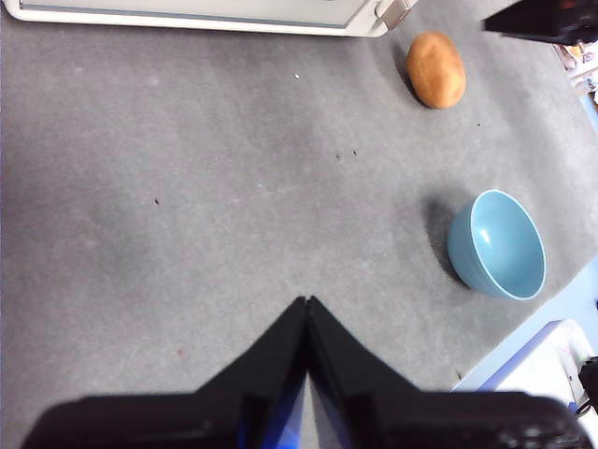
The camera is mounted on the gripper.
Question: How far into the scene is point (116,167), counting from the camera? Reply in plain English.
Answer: In camera coordinates, point (116,167) has a depth of 31.2 centimetres.

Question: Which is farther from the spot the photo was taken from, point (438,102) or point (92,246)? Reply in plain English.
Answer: Comparing point (438,102) with point (92,246), the object at greater depth is point (438,102).

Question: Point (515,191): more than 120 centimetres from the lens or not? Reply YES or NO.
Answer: NO

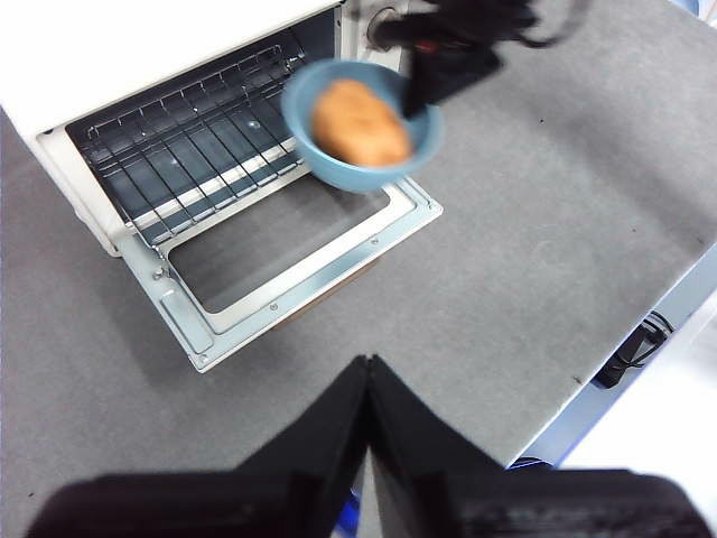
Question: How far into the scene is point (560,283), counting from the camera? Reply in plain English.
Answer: In camera coordinates, point (560,283) has a depth of 55.6 centimetres.

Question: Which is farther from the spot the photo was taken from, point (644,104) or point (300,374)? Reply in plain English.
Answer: Comparing point (644,104) with point (300,374), the object at greater depth is point (644,104).

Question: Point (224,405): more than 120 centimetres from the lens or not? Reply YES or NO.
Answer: NO

